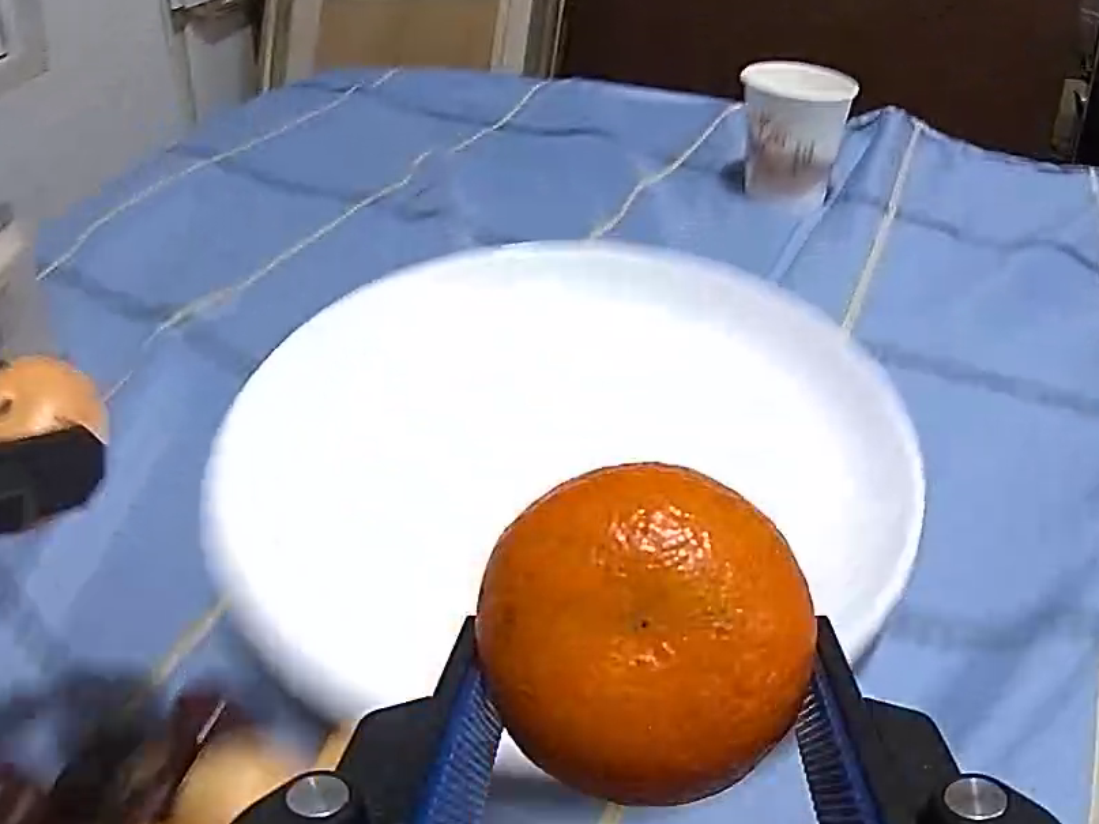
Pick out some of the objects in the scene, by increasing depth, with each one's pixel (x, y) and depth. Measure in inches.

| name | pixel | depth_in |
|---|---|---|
| white round plate | [361, 485] | 12.1 |
| white paper cup | [797, 112] | 18.7 |

